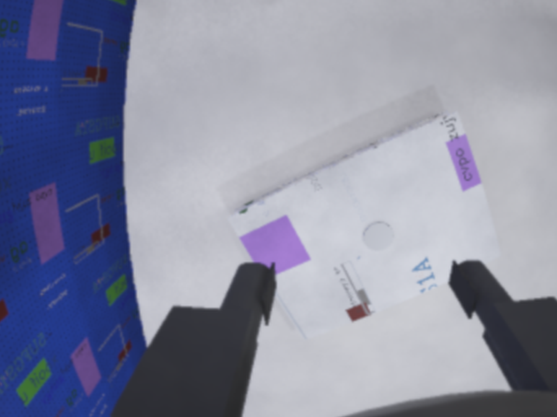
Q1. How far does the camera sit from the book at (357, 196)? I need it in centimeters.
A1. 21.9

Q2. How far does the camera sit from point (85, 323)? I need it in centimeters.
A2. 62.5

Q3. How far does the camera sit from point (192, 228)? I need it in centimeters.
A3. 26.6

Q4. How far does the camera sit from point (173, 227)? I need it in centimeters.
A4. 26.8

